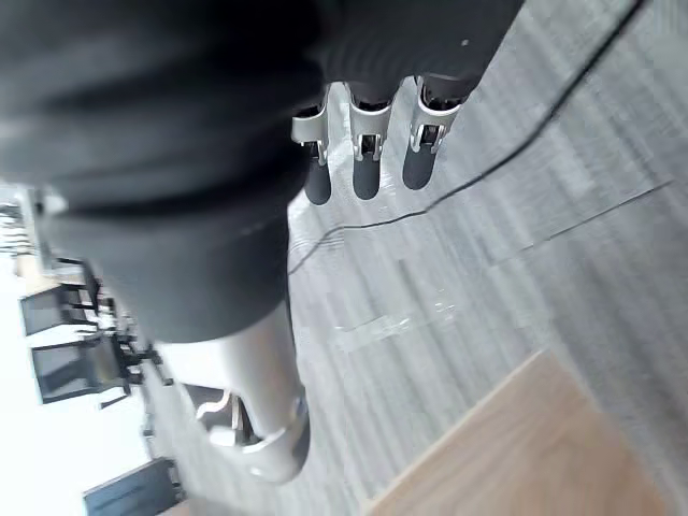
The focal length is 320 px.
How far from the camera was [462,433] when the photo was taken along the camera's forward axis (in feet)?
1.37

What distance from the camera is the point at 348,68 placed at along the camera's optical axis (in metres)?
0.07

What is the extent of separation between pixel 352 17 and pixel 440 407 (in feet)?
2.82

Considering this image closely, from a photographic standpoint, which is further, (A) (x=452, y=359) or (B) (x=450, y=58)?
(A) (x=452, y=359)

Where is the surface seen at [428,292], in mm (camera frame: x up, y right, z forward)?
(-52, 219, 764)

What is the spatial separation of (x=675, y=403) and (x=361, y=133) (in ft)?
2.19

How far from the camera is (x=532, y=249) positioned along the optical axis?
59.6 cm

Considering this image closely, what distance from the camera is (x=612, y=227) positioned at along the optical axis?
51.2 centimetres

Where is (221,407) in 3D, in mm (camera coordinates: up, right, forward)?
(-30, -25, 72)

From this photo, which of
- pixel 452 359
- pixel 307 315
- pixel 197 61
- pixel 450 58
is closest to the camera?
pixel 197 61

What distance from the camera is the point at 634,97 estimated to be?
1.545ft

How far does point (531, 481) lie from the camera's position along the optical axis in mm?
439

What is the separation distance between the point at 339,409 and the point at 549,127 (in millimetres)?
927

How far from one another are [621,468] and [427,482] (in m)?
0.45

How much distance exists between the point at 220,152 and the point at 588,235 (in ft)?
2.15

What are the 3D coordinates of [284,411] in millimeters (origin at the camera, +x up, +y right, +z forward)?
(-34, -12, 79)

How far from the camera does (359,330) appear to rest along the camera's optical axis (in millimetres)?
939

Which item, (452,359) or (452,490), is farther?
(452,359)

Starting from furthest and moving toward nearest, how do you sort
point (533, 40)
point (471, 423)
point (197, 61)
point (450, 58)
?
point (533, 40) > point (471, 423) > point (450, 58) > point (197, 61)

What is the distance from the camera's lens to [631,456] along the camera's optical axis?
0.53m

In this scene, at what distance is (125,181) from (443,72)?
0.246 feet

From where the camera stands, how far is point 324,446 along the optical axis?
113.9cm

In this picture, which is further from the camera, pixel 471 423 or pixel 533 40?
pixel 533 40
